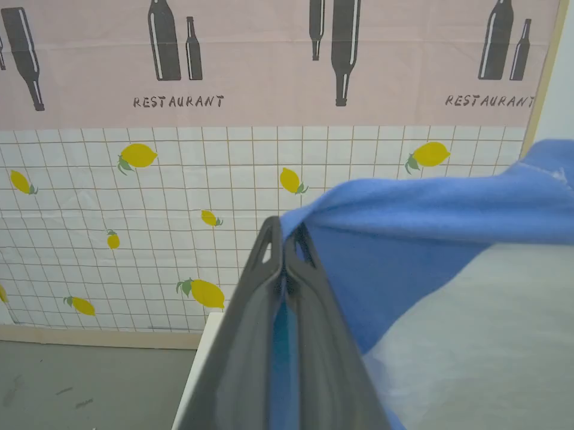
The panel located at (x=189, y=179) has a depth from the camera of 62.2 cm.
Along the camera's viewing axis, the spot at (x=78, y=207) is 64.6 cm out.
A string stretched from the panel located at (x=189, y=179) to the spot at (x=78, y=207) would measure 27.8 cm.
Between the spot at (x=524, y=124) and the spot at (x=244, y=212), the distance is 59.7 cm.
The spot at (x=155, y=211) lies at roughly 65.4 cm from the camera.
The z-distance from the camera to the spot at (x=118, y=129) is 57.3 cm.
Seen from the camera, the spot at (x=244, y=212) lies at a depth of 65.9 cm.
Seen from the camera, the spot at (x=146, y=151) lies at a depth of 59.4 cm.
